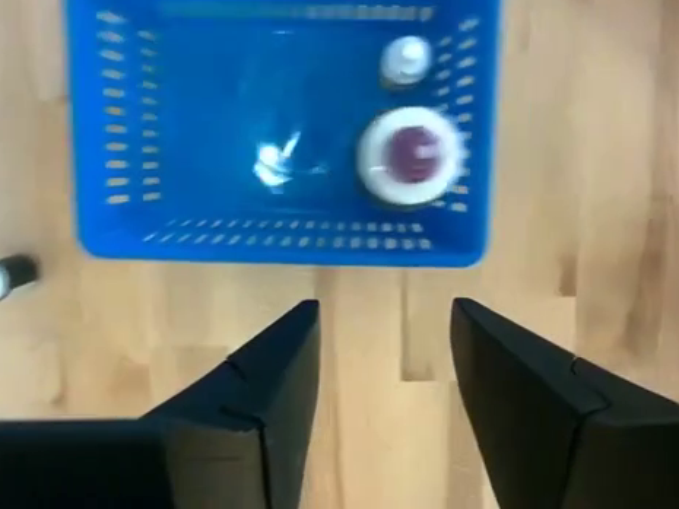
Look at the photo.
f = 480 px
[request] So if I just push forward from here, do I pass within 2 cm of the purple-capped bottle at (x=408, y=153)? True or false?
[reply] false
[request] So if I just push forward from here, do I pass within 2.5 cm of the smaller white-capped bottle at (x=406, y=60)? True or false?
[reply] false
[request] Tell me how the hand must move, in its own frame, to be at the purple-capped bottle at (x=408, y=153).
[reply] 0.5 cm right, 3.4 cm up, 3.1 cm forward
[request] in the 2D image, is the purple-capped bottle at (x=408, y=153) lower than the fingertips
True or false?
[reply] false
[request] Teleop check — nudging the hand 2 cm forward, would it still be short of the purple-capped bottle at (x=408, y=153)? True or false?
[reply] true
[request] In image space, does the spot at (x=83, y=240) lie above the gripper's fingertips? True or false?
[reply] true
